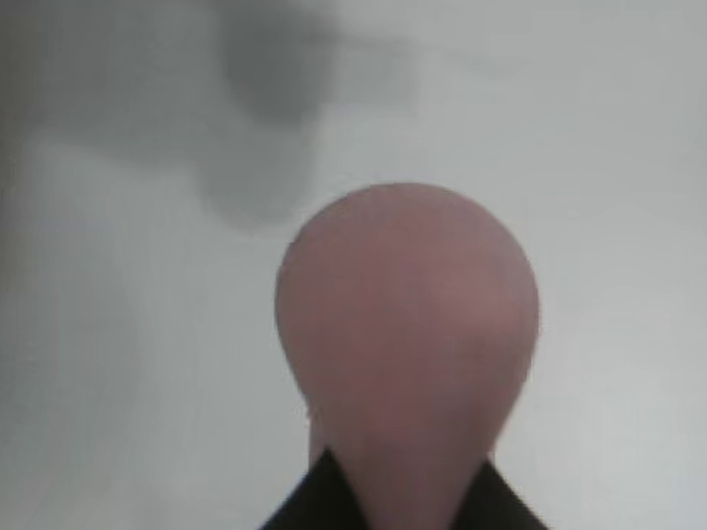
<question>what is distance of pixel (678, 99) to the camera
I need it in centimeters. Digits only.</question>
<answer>25.7</answer>
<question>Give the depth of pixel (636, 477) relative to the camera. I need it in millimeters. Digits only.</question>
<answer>279</answer>
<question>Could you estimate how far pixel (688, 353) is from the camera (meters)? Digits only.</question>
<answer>0.271</answer>
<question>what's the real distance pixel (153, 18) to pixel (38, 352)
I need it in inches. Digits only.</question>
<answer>5.1</answer>
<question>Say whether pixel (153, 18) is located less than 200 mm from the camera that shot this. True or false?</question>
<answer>False.</answer>
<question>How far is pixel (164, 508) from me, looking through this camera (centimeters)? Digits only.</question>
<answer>29.2</answer>
